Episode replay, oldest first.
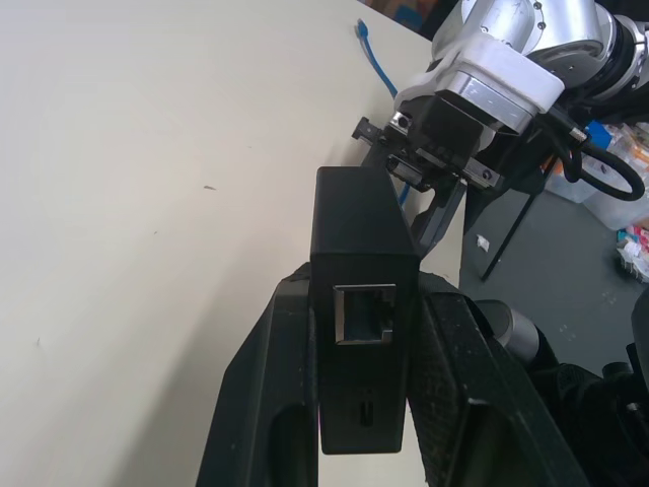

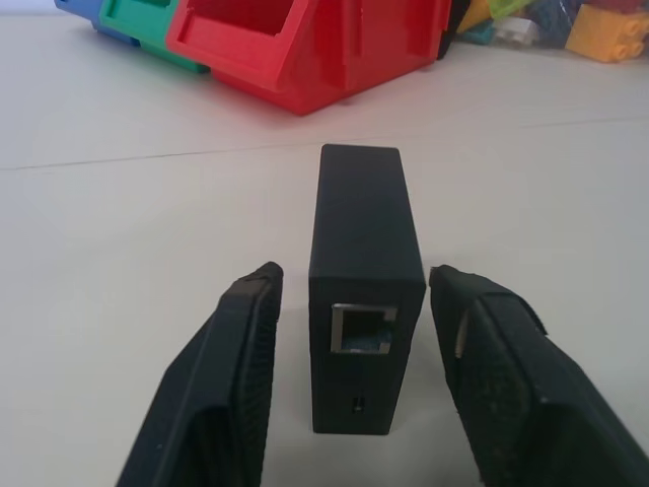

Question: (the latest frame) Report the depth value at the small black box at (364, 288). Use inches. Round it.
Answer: 3 inches.

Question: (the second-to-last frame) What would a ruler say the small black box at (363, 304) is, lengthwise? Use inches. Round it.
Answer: 3 inches.

